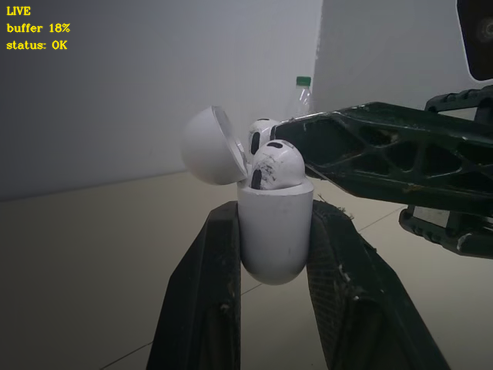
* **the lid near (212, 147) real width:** 1.5 cm.
